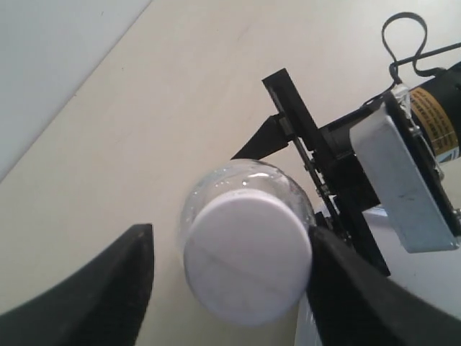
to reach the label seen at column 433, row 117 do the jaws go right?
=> Yes
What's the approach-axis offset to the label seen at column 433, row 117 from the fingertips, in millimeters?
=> About 114 millimeters
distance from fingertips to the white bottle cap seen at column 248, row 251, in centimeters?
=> About 2.4 centimeters
